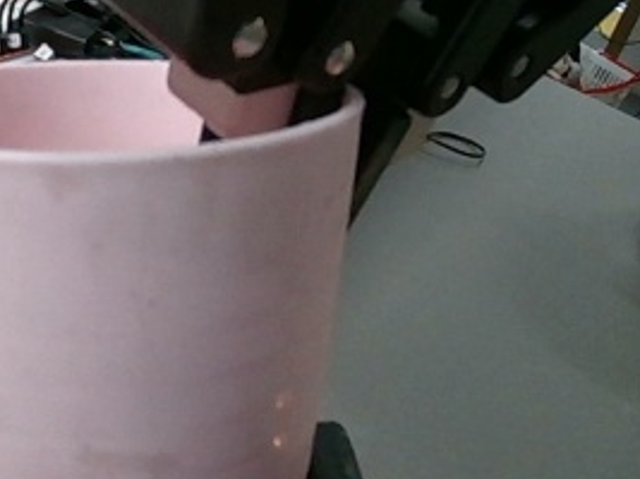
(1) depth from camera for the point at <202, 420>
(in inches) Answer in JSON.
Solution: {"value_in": 4.2}
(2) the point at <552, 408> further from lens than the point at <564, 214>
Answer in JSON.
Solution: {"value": false}
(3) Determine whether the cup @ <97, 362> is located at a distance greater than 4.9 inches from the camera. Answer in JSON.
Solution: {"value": false}
